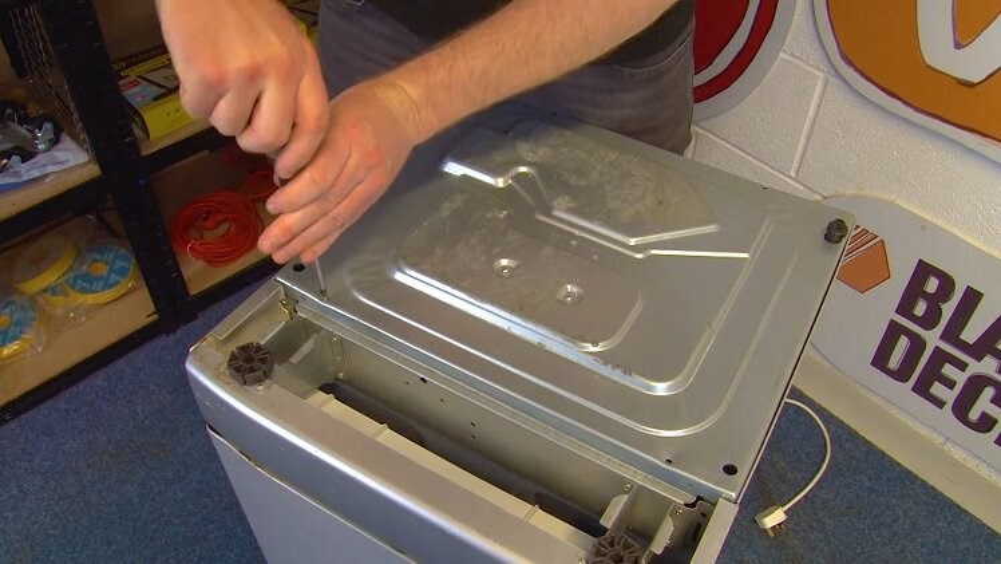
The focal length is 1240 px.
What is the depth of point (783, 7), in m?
1.94
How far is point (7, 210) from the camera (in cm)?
199.3
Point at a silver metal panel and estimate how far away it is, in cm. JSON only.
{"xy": [594, 296], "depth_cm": 138.3}
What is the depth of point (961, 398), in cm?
198.4
